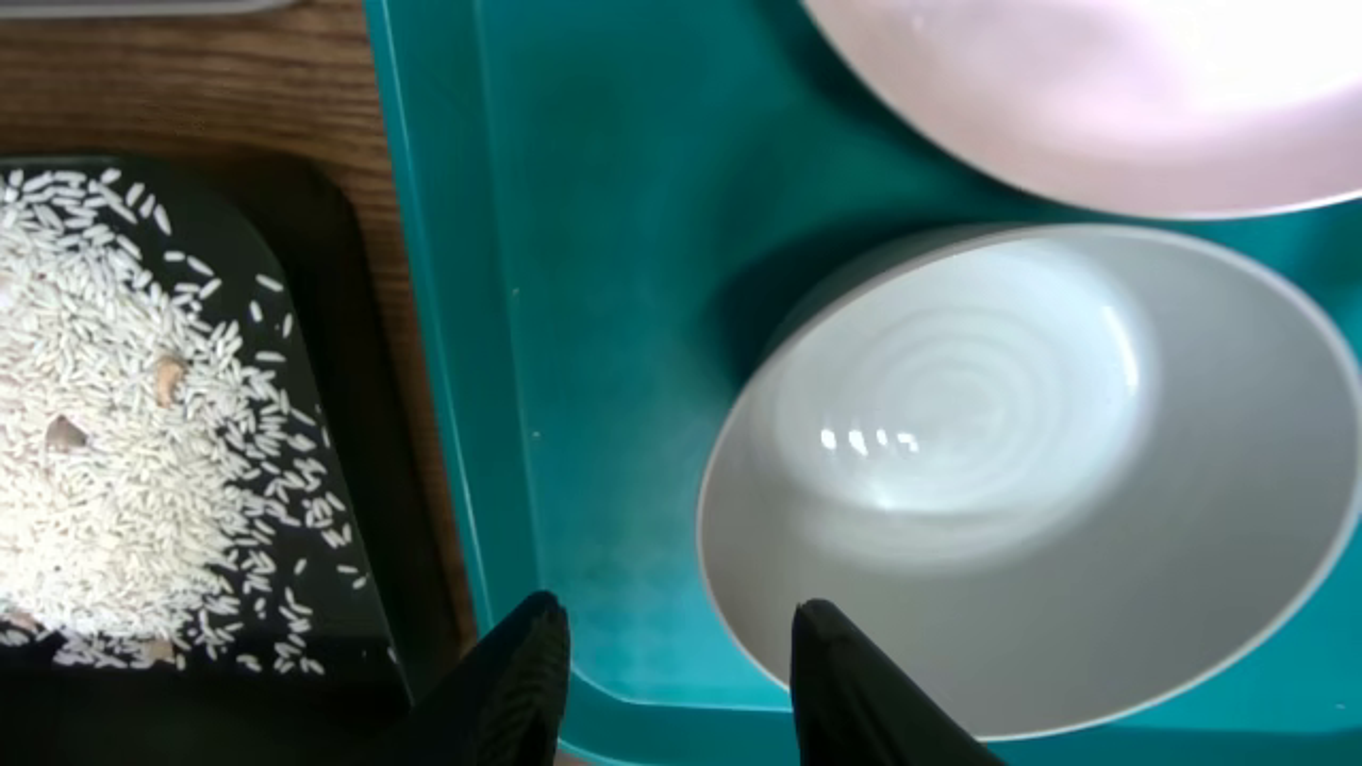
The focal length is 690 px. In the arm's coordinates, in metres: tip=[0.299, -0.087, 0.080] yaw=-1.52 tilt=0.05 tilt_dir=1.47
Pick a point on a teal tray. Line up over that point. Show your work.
Teal tray: at (577, 320)
Where the gripper would land: (697, 373)
Gap right in the image ≈ -0.028 m
Gap up in the image ≈ 0.013 m
Image right, in the arm's axes = (cos(yaw), sin(yaw)) = (cos(-1.52), sin(-1.52)) = (0.051, -0.999)
Image up, in the arm's axes = (-sin(yaw), cos(yaw)) = (0.999, 0.051)
Move = gap right · image right + gap up · image up = -0.028 · (0.051, -0.999) + 0.013 · (0.999, 0.051) = (0.012, 0.029) m
Goal = tip + move = (0.299, -0.087) + (0.012, 0.029) = (0.311, -0.058) m
Distance to move = √(0.012² + 0.029²) = 0.031 m
Lined up already (within 0.02 m)? 0.031 ≥ 0.02, so no
